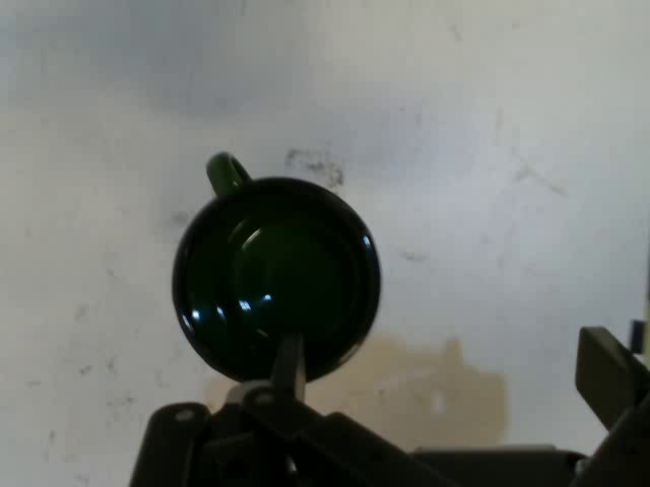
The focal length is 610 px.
- depth at the point at <5, 102>: 36 cm.
- the point at <406, 298> camera range: 33 cm.
- distance camera to the point at <471, 290>: 33 cm.
- the point at <347, 121> z-depth: 34 cm.
- depth at the point at <216, 155>: 29 cm.
- the point at <630, 242> depth (from camera): 33 cm.
- depth to the point at <385, 236>: 34 cm.
